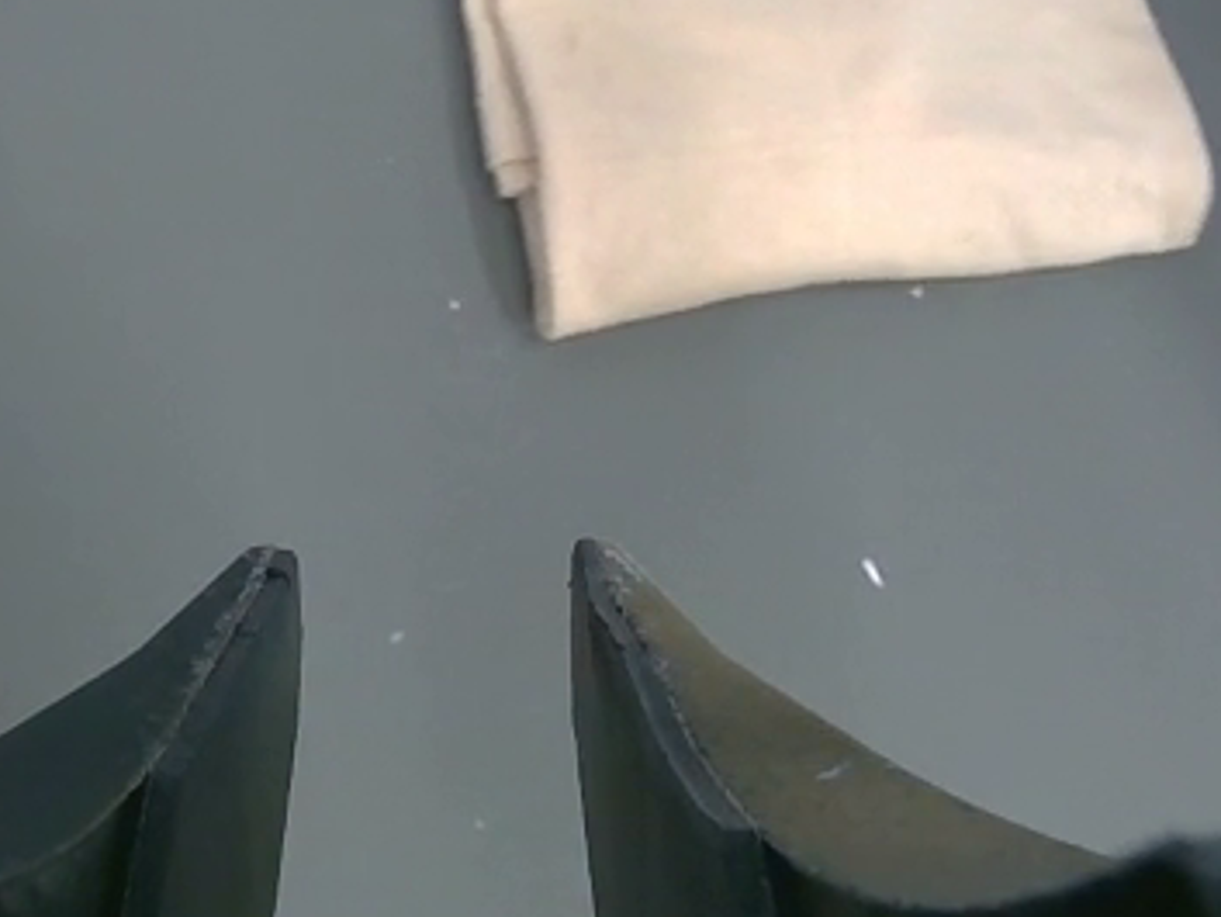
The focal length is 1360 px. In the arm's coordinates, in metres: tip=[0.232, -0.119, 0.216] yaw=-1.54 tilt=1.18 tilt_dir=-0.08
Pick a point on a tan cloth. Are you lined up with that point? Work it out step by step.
Tan cloth: pixel (807, 19)
Spot straight below the gripper: (238, 711)
Offset right in the picture ≈ 0.157 m
Offset up in the picture ≈ 0.202 m
Picture right, in the arm's axes = (cos(yaw), sin(yaw)) = (cos(-1.54), sin(-1.54)) = (0.031, -1.000)
Picture up, in the arm's axes = (-sin(yaw), cos(yaw)) = (1.000, 0.031)
Move = offset right × picture right + offset up × picture up = 0.157 × (0.031, -1.000) + 0.202 × (1.000, 0.031) = (0.207, -0.151) m
Goal = tip + move = (0.232, -0.119) + (0.207, -0.151) = (0.439, -0.270) m
Length of the move = √(0.207² + (-0.151)²) = 0.256 m
Lined up (within 0.02 m)? 0.256 ≥ 0.02, so no
